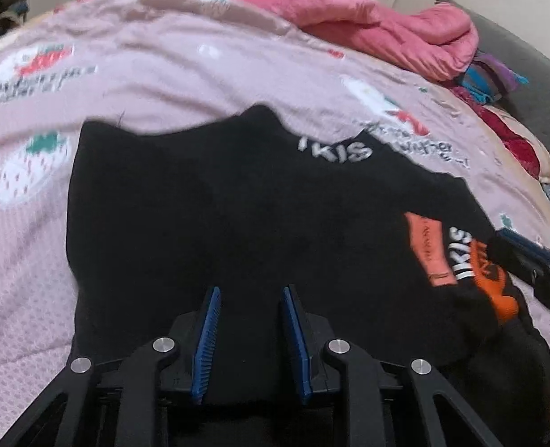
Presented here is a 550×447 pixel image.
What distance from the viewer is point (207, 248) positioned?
5.18 inches

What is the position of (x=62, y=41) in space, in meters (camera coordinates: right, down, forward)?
(-0.330, -0.299, 0.268)

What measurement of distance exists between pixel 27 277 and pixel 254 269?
123mm

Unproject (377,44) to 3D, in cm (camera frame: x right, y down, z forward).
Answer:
(36.8, -61.2, 75.6)

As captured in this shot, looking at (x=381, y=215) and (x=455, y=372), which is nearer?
(x=455, y=372)

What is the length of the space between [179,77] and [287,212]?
0.196 metres

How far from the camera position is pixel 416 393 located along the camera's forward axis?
55 millimetres

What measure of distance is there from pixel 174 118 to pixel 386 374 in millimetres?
227

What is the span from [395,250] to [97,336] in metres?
0.183

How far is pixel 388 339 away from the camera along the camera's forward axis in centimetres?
13.2

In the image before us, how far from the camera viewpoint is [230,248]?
138 mm

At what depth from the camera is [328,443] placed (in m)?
0.095

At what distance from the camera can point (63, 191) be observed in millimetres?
135

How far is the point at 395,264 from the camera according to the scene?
0.171 metres

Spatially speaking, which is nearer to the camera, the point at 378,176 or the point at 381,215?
the point at 381,215

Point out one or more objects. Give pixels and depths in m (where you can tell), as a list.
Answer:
- pink duvet (383, 28): 0.771 m
- orange cuff (495, 288)
- black sweater (249, 203): 0.166 m

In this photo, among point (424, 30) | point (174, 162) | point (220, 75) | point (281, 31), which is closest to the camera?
point (174, 162)

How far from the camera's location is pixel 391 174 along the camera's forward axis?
0.830 ft
